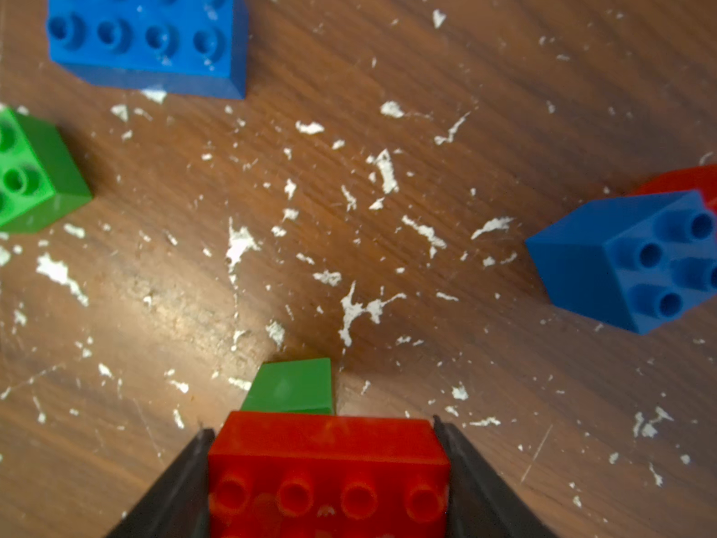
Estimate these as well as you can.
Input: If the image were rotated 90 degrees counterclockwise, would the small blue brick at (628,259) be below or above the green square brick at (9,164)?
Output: Above
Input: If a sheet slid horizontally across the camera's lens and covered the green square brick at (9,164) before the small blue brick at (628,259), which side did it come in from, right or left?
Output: Left
